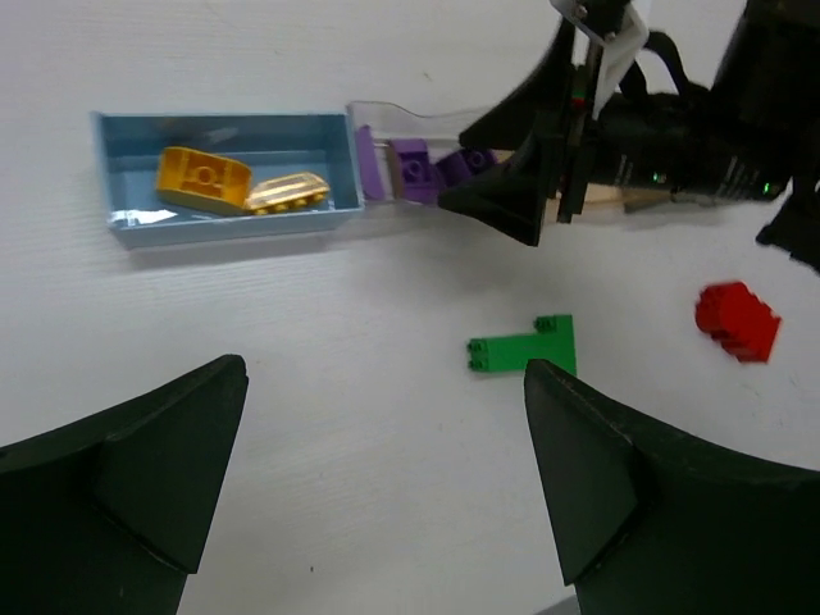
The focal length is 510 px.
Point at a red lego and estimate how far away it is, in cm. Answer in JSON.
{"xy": [730, 314], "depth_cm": 56.2}
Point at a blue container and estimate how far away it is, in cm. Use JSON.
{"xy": [279, 146], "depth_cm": 40.6}
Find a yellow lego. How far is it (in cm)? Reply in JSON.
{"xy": [197, 180], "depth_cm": 35.5}
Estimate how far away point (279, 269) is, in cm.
41.6
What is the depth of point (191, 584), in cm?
37.7
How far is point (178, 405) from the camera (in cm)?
10.8
